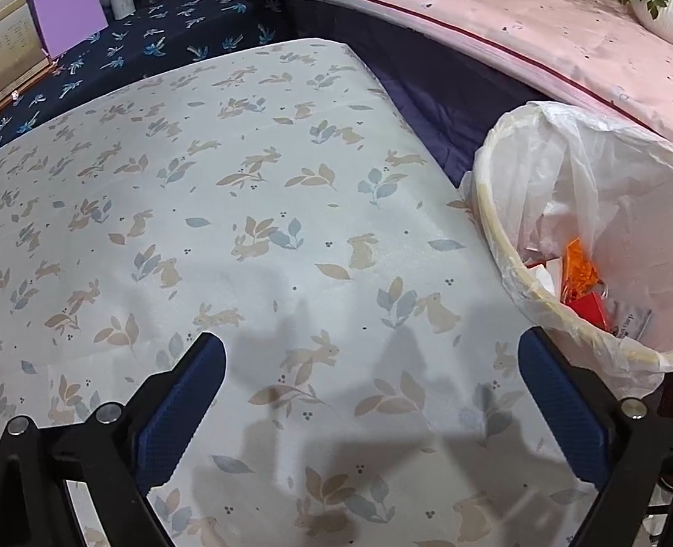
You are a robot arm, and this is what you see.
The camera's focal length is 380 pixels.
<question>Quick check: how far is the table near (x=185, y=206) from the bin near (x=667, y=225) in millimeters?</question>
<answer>430 millimeters</answer>
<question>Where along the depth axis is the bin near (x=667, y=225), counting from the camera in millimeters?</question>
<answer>259 millimeters</answer>
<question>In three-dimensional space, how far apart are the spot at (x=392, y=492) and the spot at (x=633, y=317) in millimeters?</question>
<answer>314 millimeters</answer>
